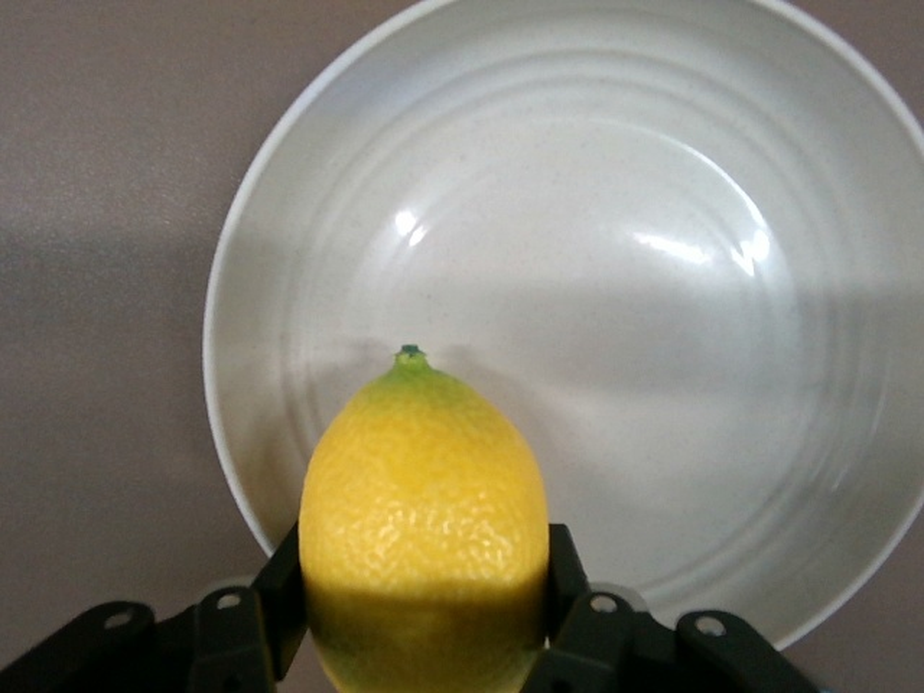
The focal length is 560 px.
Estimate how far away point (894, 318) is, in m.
0.157
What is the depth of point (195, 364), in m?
0.163
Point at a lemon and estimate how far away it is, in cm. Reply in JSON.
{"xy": [425, 519], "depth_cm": 11.7}
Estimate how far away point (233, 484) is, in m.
0.144
